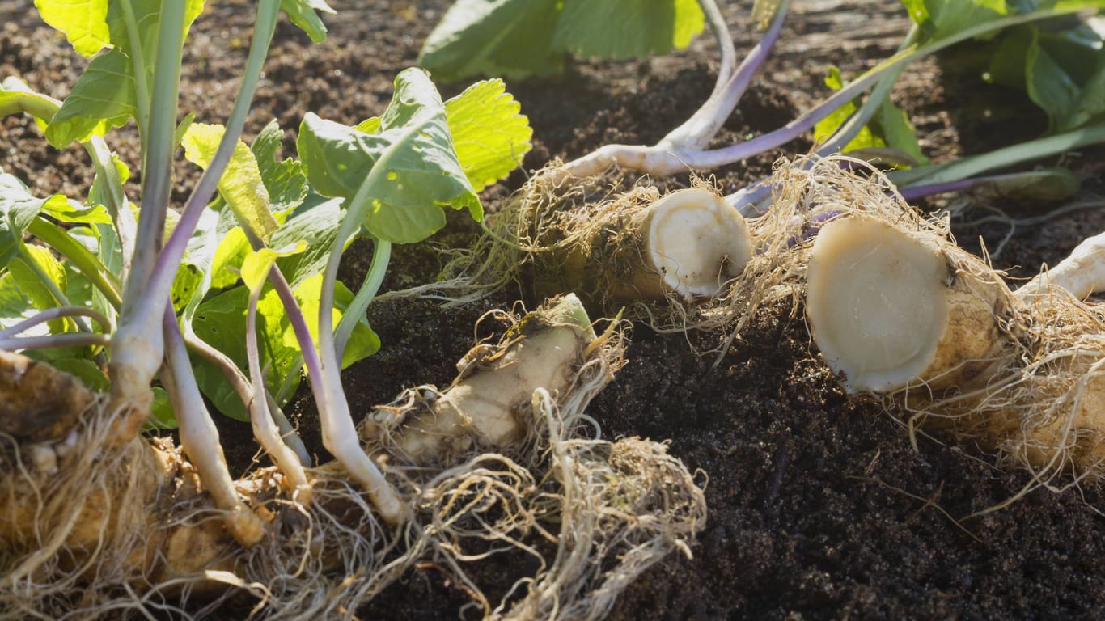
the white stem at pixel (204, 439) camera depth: 18.9 in
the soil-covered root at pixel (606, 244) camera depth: 23.5 in
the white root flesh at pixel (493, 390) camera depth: 20.7 in
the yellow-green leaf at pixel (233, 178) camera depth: 20.8 in
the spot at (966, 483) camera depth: 21.3 in
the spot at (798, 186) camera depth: 23.5 in
